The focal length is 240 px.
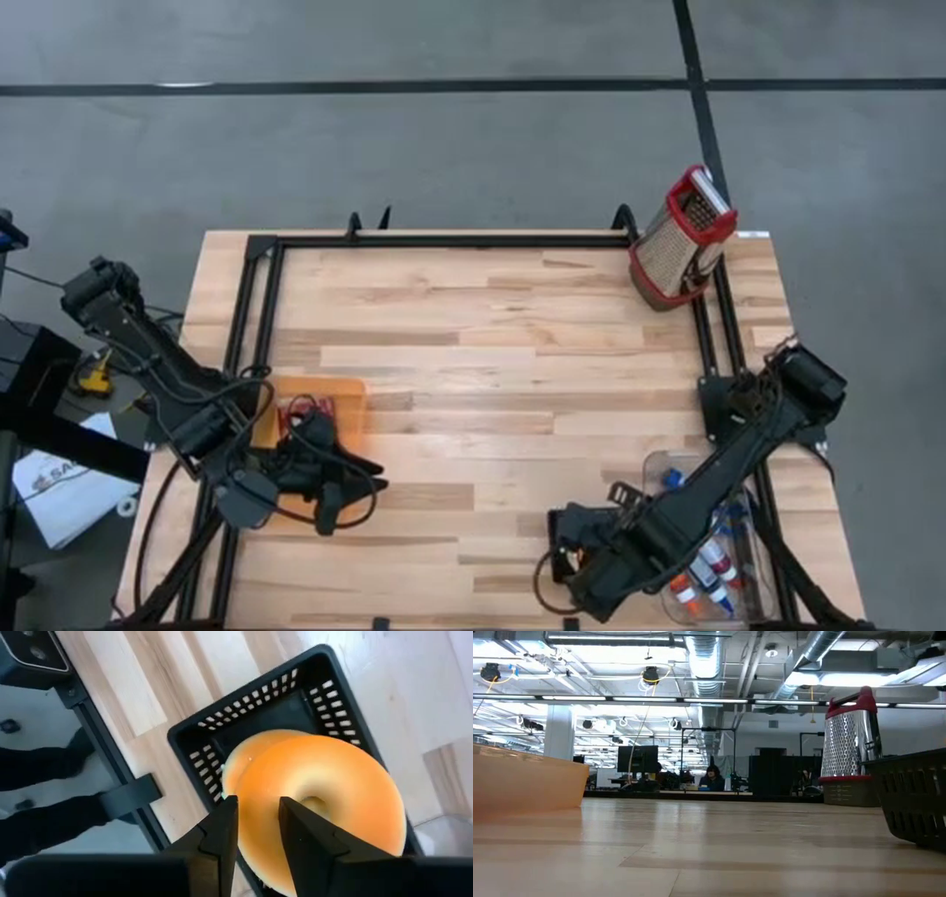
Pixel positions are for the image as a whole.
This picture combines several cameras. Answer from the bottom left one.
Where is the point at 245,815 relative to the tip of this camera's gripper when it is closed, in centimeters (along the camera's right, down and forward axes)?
(-0.6, 0.5, 0.2)

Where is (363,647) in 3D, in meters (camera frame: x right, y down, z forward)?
(0.097, -0.090, 0.182)

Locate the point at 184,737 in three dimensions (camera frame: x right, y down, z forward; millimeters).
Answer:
(-35, -19, 161)

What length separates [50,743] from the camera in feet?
3.70

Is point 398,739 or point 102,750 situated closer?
point 398,739

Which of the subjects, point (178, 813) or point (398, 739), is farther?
point (178, 813)

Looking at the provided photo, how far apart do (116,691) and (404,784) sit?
0.26 metres

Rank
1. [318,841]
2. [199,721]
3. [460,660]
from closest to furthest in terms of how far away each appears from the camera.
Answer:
1. [318,841]
2. [199,721]
3. [460,660]

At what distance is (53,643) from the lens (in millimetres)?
193

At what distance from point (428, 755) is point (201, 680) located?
0.637 feet

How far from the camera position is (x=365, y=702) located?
189 mm

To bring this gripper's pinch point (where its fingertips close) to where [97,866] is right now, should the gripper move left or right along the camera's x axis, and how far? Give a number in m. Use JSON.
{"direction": "left", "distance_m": 0.031}

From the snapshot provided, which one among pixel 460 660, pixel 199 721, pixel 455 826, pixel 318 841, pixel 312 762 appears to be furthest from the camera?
pixel 455 826

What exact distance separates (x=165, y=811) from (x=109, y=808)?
0.05 m

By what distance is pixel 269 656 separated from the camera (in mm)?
189

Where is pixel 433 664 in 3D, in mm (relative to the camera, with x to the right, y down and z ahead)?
(148, -76, 179)

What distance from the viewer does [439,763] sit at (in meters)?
0.19

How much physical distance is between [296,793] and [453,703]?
0.548 feet

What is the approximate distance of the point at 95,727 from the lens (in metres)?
0.22

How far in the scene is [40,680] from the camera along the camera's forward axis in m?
0.18

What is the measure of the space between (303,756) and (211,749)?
0.323 feet

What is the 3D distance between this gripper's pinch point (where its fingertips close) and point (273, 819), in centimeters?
0.9

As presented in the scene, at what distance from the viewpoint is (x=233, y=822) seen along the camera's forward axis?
8.4cm

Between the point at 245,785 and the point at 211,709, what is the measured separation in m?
0.06

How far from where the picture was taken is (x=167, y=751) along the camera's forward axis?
0.21m

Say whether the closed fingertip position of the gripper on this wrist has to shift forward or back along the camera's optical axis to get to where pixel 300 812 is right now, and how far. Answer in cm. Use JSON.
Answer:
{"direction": "back", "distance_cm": 2.3}

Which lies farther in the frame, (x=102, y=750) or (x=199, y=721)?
(x=102, y=750)
